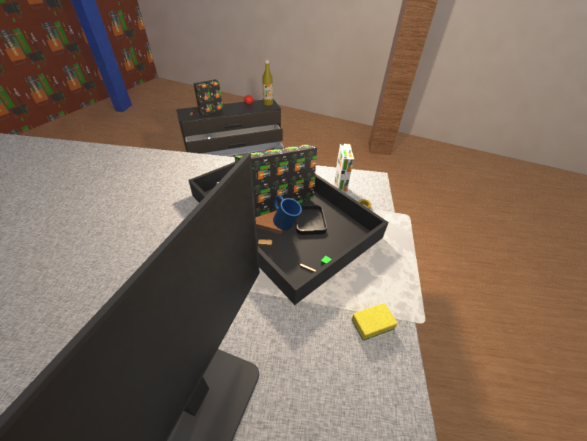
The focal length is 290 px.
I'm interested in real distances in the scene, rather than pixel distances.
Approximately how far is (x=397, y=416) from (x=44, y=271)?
1.012m

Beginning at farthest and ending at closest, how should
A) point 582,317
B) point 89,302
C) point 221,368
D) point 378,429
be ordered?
1. point 582,317
2. point 89,302
3. point 221,368
4. point 378,429

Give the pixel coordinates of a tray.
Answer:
[311,220]

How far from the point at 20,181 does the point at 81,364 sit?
127.0 centimetres

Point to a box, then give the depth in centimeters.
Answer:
(343,167), 102.5 centimeters

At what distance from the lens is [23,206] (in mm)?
1040

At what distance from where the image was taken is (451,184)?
252.5 cm

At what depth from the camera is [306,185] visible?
1.050m

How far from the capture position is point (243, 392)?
0.632 m

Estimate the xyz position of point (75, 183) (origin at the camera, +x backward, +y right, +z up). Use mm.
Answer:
(-1143, -860, 146)

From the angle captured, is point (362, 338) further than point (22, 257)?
No

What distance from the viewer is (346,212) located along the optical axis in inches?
41.84

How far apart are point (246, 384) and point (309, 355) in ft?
0.523

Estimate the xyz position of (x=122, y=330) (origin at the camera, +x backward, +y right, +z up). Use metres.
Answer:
(-0.306, -0.181, -0.116)

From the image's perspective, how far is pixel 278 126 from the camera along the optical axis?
7.467 feet

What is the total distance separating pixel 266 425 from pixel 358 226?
2.140ft

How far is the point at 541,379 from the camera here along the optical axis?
140.6 centimetres

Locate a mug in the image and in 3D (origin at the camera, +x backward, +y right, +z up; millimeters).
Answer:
[283, 217], at (-903, -31, 8)

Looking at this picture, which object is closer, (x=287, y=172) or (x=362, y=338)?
(x=362, y=338)

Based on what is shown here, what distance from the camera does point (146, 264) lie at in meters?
0.319
